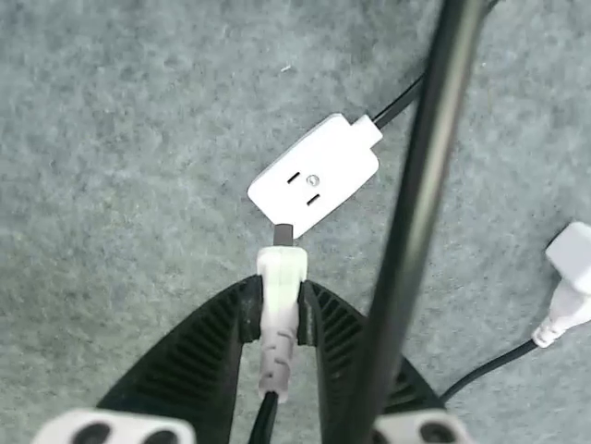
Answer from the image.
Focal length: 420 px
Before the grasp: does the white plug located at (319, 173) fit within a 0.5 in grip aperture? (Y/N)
N
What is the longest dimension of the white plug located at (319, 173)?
around 2.2 in
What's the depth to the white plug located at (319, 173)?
Somewhere near 6.6 in.
